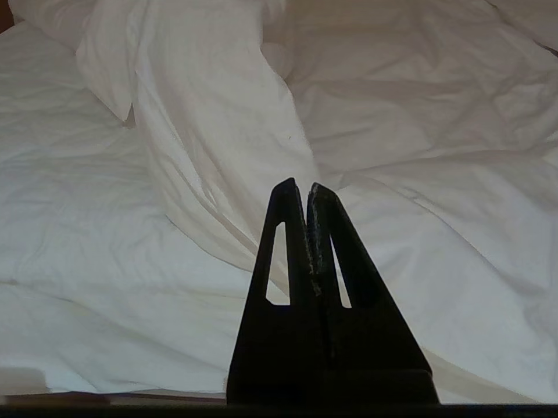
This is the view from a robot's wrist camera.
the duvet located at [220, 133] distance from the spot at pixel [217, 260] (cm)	16
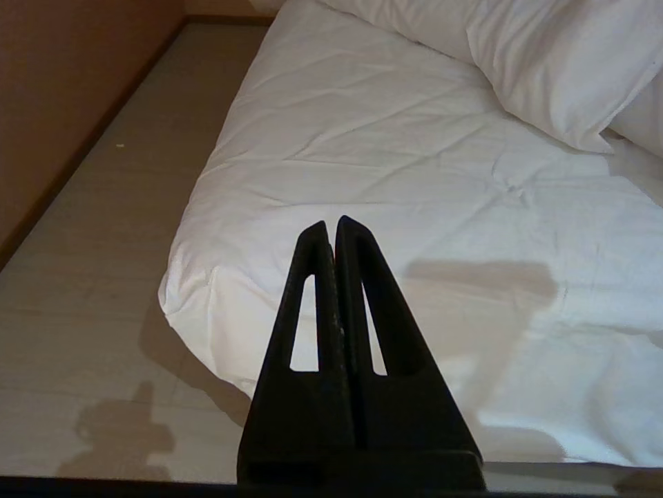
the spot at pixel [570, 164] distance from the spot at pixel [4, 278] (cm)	122
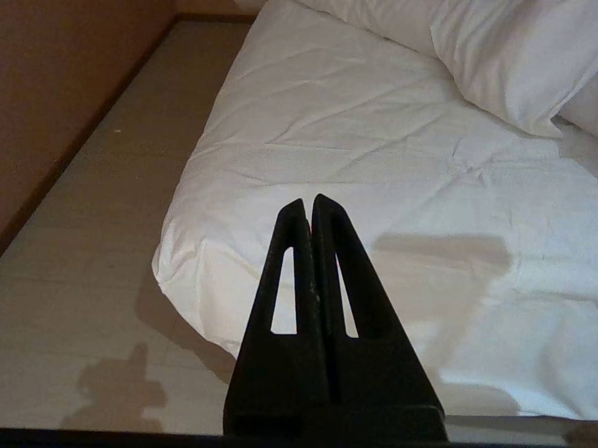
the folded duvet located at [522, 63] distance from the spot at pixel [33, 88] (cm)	126
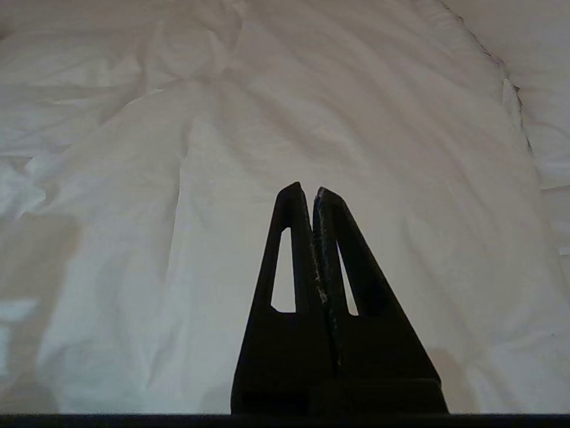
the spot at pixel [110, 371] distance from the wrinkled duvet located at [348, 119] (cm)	33
